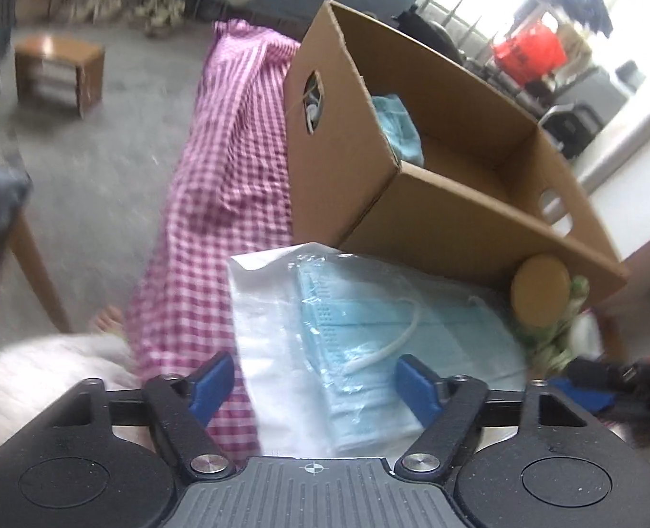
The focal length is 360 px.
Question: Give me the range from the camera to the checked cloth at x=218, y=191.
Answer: roughly 23.1 centimeters

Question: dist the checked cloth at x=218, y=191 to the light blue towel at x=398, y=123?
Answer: roughly 19.4 centimeters

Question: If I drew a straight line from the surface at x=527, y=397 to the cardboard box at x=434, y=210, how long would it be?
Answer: roughly 11.4 centimeters

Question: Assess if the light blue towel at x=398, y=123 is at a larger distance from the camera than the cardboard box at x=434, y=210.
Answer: yes

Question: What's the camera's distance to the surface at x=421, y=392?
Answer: roughly 10.3 centimeters

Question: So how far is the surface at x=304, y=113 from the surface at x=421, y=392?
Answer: roughly 24.0 centimeters

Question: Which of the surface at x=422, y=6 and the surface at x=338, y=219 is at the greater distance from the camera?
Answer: the surface at x=422, y=6

